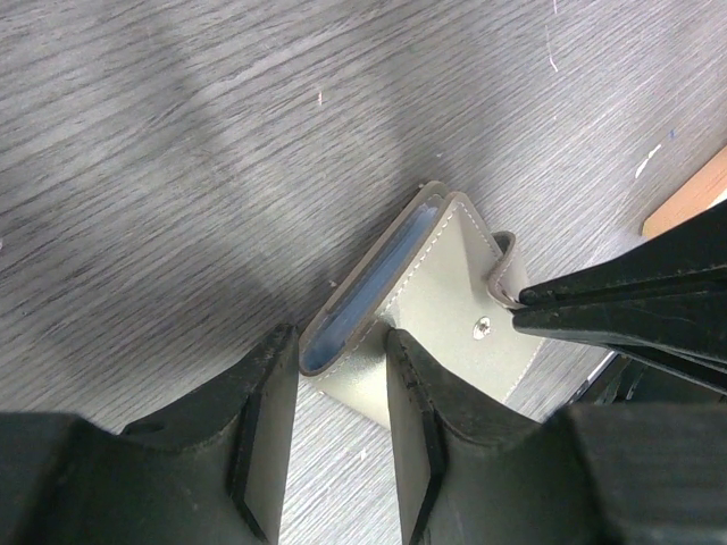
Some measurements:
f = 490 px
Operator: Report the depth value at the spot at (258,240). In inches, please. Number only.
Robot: 5.2
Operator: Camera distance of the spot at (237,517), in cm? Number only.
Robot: 6.9
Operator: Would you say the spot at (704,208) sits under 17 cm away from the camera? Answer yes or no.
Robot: no
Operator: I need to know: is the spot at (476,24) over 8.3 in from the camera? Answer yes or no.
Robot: no
